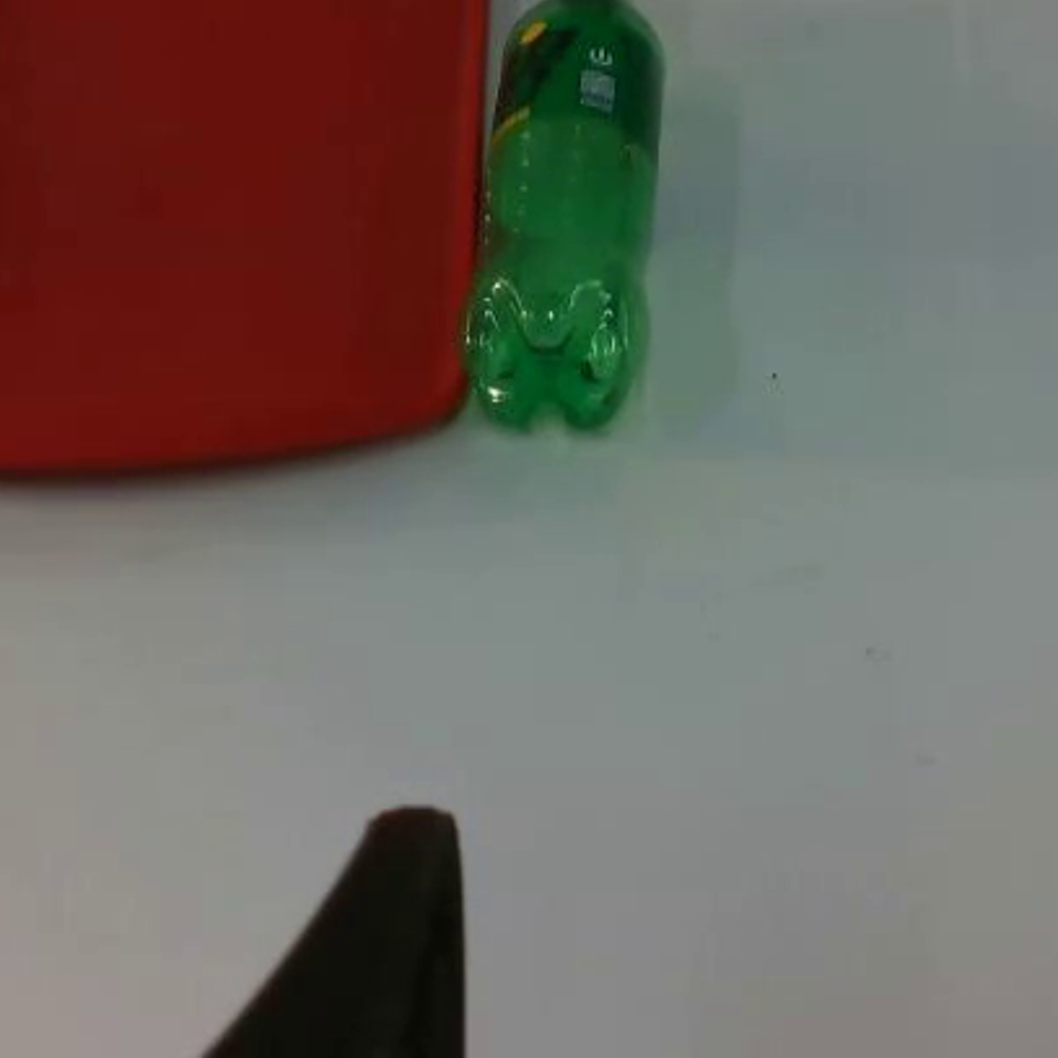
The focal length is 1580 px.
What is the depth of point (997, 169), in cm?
58.8
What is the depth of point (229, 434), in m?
0.49
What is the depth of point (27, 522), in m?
0.50
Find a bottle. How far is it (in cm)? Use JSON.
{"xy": [553, 320], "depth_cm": 48.1}
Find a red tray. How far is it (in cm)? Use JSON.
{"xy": [133, 208], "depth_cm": 59.8}
